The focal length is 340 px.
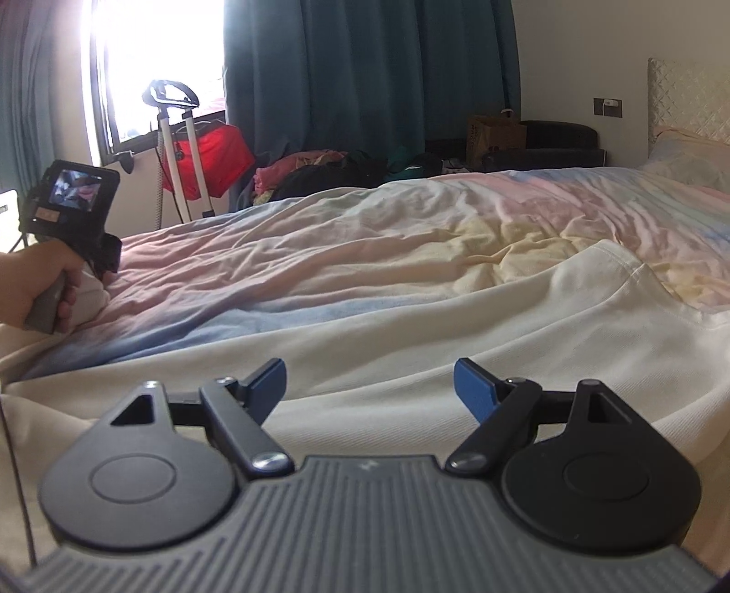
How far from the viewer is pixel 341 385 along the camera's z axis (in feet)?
0.707

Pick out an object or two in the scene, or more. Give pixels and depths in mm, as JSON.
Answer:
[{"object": "garment", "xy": [411, 328], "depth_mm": 254}]

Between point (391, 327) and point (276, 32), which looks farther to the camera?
point (276, 32)

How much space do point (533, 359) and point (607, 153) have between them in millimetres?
1557

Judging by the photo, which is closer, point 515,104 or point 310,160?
point 310,160

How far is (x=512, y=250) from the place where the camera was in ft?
1.267

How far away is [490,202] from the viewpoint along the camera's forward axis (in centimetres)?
52.0

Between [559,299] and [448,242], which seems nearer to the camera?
[559,299]

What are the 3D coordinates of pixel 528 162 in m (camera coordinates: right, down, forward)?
(0.554, -0.435, 1.063)

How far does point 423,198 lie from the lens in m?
0.553

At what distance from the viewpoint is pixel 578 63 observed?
1139mm

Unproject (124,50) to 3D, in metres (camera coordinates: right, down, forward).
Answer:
(-1.396, -1.322, 1.176)

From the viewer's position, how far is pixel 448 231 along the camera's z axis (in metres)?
0.454

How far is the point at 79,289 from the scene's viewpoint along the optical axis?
0.293 meters

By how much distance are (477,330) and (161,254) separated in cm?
47.4

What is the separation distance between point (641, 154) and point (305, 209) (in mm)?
1418

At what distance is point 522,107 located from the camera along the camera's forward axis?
5.256 ft

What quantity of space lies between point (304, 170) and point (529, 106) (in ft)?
4.393
